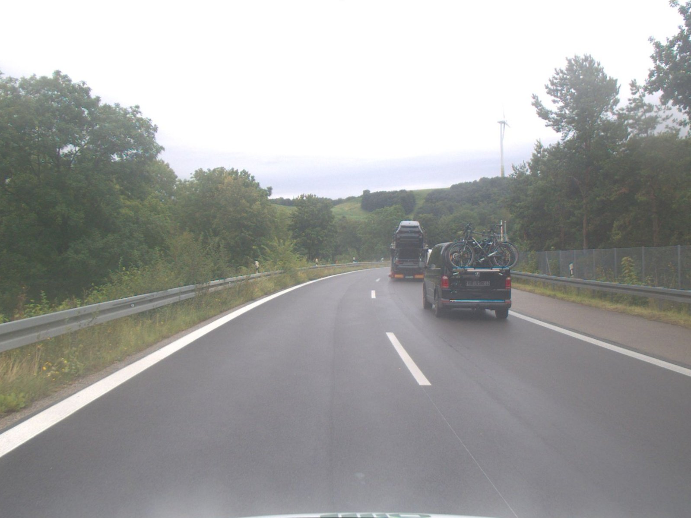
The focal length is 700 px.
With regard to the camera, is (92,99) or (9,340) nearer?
(9,340)

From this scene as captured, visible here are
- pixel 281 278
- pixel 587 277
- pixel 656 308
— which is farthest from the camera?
pixel 281 278

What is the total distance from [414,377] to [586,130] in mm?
33132

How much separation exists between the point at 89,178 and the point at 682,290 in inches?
1161

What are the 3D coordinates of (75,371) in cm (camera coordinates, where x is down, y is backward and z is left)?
(129, -841, 326)

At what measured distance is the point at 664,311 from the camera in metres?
18.9

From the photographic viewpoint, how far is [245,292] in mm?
23236

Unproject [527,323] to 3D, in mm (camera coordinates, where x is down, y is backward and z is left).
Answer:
(1422, -16264, -4240)

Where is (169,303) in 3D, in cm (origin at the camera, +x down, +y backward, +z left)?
(92, -1519, 385)

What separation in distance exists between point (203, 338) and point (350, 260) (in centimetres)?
6757

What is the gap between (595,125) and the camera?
38.7 meters

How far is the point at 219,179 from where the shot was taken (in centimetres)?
6322

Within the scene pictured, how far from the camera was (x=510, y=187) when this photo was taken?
72990 mm

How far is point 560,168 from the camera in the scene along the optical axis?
4021cm

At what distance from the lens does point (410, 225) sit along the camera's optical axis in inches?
1733

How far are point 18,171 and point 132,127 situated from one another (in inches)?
340

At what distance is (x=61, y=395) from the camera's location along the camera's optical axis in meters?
7.36

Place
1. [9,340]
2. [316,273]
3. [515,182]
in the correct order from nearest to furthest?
[9,340]
[316,273]
[515,182]

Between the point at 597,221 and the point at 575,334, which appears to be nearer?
the point at 575,334

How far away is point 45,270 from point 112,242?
13.0ft

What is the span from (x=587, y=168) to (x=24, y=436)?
123 feet

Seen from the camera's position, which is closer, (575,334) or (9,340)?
(9,340)

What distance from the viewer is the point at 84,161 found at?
37432mm
